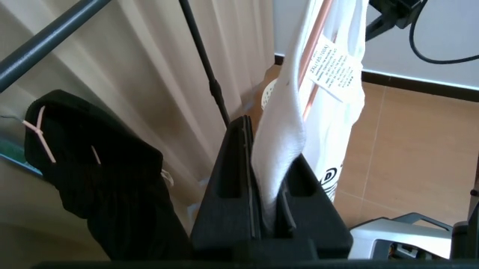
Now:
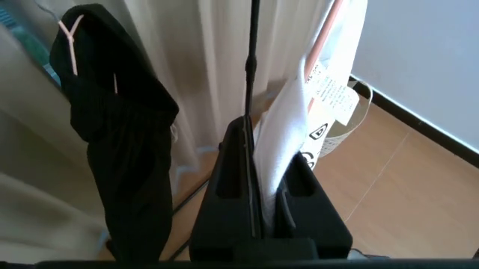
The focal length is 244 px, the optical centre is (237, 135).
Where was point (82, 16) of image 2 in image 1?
[44, 107]
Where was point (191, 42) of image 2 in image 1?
[154, 89]
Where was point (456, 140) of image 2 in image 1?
[427, 82]
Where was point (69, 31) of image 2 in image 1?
[36, 125]
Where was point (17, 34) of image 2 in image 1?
out of view
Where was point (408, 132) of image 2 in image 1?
[384, 91]
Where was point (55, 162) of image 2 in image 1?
[66, 249]
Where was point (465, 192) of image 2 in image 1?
[456, 124]
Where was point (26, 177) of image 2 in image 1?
out of view
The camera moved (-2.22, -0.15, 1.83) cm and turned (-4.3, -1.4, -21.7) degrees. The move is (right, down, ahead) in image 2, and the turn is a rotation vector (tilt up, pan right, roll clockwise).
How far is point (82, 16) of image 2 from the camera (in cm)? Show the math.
Same point in image 1: (44, 107)
Lens distortion: small
Without the rotation = (44, 107) rotated by (4.3, 1.4, 21.7) degrees = (77, 20)
Disparity in x = 77 − 82 = -5 px, too small to triangulate
Depth ≈ 36.3 cm
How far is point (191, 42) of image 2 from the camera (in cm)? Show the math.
Same point in image 1: (154, 89)
Lens distortion: small
Without the rotation = (154, 89) rotated by (4.3, 1.4, 21.7) degrees = (185, 44)
Disparity in x = 185 − 191 = -6 px, too small to triangulate
Depth ≈ 80.9 cm
